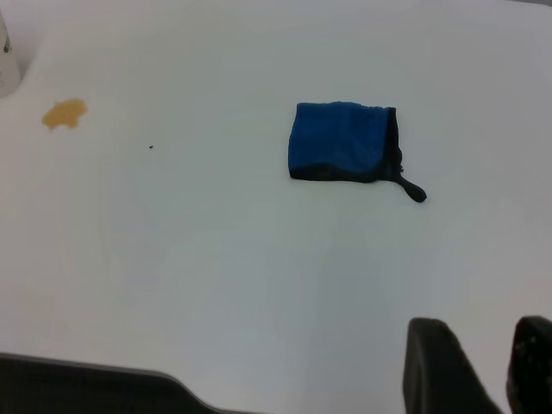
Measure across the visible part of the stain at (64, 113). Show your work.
Physical span: about 4.5 cm
Edges: (44, 115), (84, 113)
Span in the image = sqrt((84 - 44)^2 + (115 - 113)^2) = 40 px
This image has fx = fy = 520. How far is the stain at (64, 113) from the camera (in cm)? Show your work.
Distance = focal length * physical span / span in the image = 520 * 4.5 / 40 = 58.5 cm
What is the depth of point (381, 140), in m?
0.592
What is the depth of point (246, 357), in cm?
47.1
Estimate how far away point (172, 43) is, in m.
0.688
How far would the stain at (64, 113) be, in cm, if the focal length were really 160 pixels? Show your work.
Distance = focal length * physical span / span in the image = 160 * 4.5 / 40 = 18.0 cm
